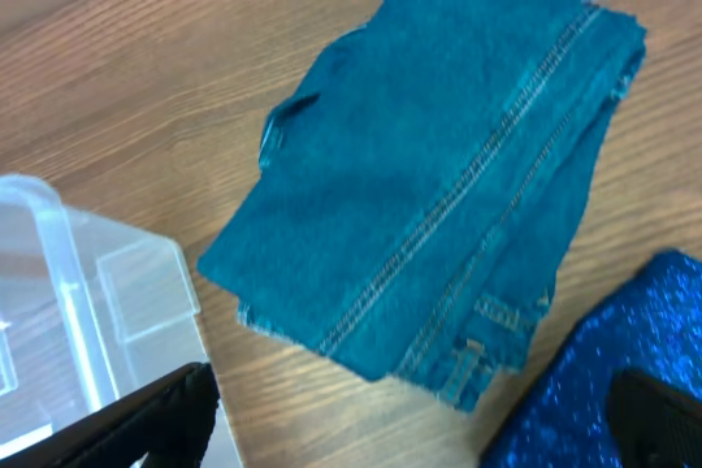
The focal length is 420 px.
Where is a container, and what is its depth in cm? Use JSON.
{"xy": [81, 278], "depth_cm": 22.8}
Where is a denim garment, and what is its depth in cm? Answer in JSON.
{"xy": [386, 251], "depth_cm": 27.9}
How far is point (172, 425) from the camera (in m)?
0.08
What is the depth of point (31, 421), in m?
0.35
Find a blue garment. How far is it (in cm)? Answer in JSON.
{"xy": [688, 325], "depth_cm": 27.8}
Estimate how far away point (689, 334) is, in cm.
27.8
